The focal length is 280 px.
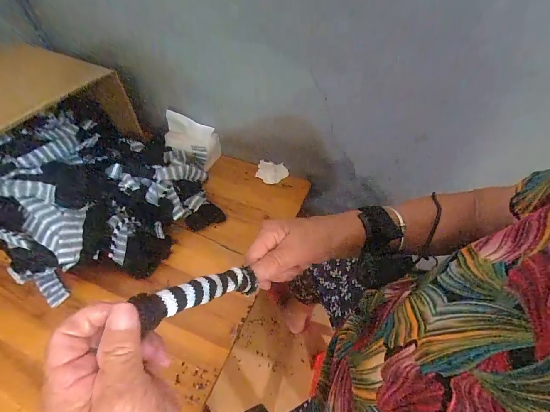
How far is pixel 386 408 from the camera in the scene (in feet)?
0.796

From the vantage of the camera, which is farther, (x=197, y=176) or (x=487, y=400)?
(x=197, y=176)

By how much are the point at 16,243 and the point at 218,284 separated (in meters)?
0.423

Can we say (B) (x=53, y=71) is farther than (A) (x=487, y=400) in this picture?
Yes

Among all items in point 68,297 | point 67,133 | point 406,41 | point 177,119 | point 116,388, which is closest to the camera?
point 116,388

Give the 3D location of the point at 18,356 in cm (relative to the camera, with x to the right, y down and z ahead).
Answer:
(-42.1, 24.9, 46.9)

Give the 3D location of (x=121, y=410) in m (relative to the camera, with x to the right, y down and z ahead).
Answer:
(-0.089, 0.119, 0.165)

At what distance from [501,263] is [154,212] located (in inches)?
22.27

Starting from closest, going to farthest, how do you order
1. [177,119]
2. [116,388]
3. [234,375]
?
[116,388] < [177,119] < [234,375]

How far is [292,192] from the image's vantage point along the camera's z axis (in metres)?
0.721

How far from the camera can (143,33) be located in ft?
1.729

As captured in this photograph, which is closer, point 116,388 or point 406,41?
point 116,388

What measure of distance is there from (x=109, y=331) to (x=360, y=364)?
23.9 cm

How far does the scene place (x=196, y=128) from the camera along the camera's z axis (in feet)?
2.305

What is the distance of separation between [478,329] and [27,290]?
693mm

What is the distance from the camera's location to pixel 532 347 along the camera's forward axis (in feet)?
0.562

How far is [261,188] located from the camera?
0.725 m

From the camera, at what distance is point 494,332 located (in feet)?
0.653

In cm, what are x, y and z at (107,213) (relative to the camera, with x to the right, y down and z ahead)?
(-32.7, 1.5, 55.7)

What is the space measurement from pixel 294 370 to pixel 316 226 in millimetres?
758

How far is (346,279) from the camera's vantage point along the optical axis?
0.526 metres

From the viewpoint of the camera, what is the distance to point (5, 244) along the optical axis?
1.599ft

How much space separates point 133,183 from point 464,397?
0.537 metres
